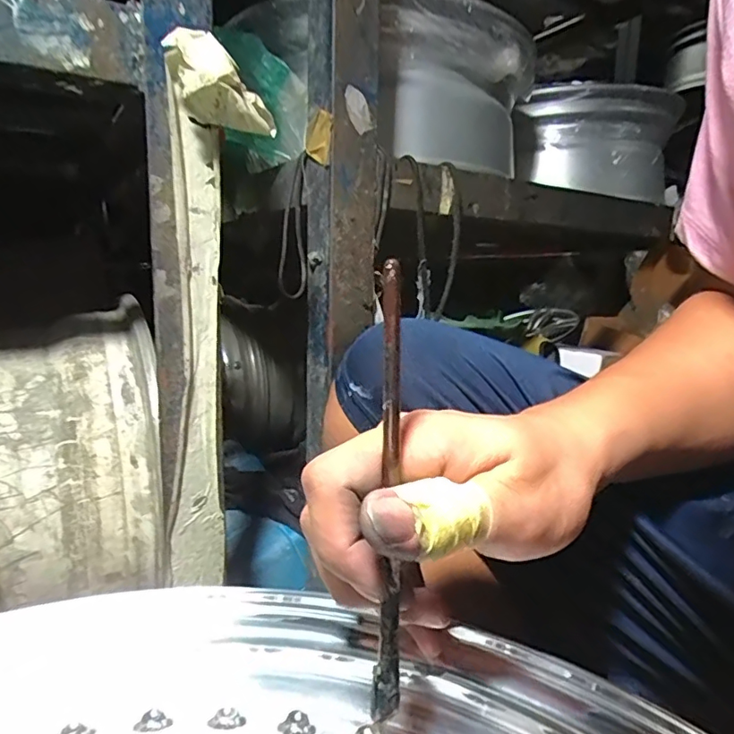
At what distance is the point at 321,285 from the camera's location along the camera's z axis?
485 mm

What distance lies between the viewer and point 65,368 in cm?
46.8

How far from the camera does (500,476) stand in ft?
0.602

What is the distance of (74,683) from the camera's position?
0.697 ft

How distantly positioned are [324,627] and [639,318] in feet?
3.434

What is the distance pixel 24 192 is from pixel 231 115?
2.420ft

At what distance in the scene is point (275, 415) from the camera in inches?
46.32

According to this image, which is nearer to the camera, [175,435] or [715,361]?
[715,361]

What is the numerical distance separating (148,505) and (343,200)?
1.033 ft

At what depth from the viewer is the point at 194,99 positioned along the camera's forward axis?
0.335 metres

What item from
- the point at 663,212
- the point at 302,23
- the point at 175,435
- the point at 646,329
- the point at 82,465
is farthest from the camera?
the point at 646,329

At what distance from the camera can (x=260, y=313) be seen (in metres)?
1.366

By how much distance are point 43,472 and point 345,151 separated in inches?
14.55

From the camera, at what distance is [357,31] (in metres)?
0.455

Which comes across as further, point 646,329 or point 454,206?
point 646,329

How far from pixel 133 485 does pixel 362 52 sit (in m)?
0.422

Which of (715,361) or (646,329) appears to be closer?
(715,361)

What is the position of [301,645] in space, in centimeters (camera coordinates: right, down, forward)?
(-2.9, 12.2, 22.9)

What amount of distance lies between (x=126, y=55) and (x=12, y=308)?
112.6 centimetres

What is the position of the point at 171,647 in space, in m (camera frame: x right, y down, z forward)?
(-0.086, 0.123, 0.230)

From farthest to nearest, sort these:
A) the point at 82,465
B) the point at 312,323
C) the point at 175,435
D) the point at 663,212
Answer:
the point at 663,212 > the point at 312,323 > the point at 82,465 > the point at 175,435

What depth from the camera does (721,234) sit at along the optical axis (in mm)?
322

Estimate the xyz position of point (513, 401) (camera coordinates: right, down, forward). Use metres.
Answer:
(0.087, 0.021, 0.313)
